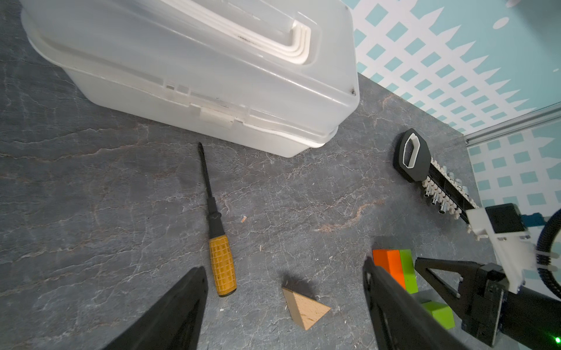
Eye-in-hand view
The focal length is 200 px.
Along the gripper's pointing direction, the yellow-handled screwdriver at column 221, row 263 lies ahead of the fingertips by 7.7 centimetres.
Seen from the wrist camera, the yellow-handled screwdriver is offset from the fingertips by 6.3 centimetres to the left.
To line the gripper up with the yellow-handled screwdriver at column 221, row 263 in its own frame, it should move 6.3 centimetres to the left and 8.3 centimetres down.
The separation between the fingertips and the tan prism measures 16.0 centimetres.
